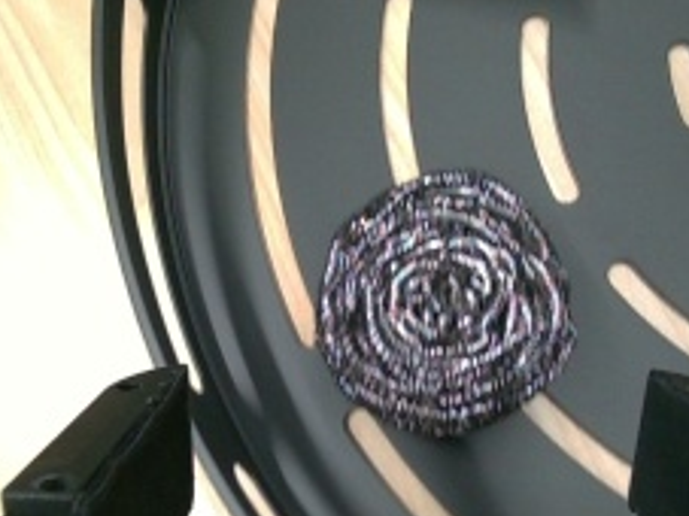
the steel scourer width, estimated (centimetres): 5
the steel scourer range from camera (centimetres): 14
